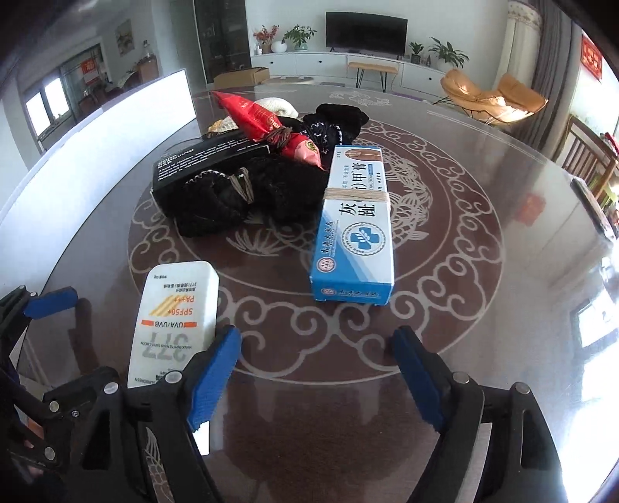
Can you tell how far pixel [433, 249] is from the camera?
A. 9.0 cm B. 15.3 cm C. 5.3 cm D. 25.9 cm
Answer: B.
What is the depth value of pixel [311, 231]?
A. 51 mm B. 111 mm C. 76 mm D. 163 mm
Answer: D.
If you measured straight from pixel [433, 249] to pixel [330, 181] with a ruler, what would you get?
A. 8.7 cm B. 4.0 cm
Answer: A.
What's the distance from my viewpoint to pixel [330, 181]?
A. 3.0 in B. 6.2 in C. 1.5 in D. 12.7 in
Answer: B.
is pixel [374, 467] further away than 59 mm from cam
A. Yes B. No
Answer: A.
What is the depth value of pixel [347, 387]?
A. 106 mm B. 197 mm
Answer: A.
